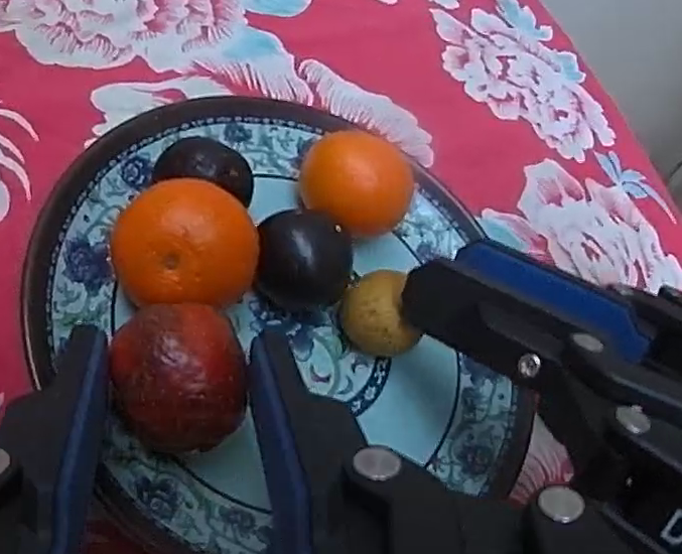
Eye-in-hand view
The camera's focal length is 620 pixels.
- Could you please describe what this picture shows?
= Black gripper jaws with blue pads reach over a patterned plate holding several round orange, dark, red and tan fruits, set on a pink floral cloth.
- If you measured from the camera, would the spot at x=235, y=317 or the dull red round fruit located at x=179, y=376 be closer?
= dull red round fruit located at x=179, y=376
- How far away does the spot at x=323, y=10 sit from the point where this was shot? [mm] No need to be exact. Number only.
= 260
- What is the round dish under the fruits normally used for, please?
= Holding or serving food.
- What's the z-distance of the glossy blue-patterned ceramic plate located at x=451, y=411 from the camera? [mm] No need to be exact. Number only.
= 178
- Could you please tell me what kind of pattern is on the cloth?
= Large flowers.
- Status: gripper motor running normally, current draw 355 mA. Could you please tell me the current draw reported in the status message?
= 355 mA.
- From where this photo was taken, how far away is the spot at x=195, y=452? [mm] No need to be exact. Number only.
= 137
